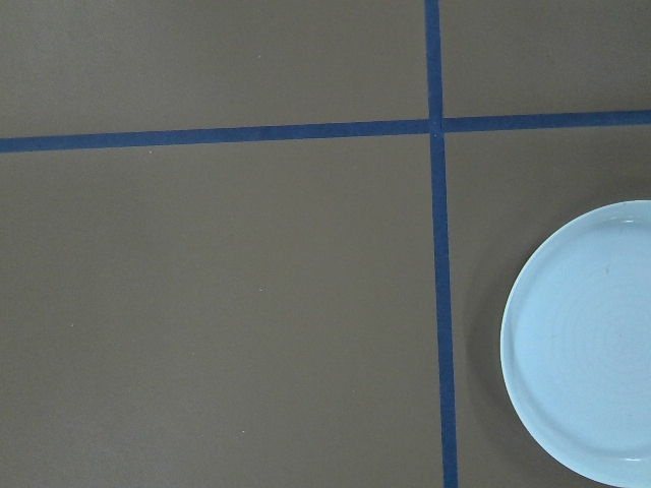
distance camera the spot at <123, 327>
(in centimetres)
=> 33.9 centimetres or so.
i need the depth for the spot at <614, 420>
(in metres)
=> 0.324 metres from the camera.
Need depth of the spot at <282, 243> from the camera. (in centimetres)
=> The camera is 33.5 centimetres from the spot at <282, 243>.
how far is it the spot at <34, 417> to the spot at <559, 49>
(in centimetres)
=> About 45.0 centimetres, straight-line.
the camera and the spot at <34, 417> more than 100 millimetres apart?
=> yes
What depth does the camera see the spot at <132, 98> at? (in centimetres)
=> 33.8 centimetres, roughly.
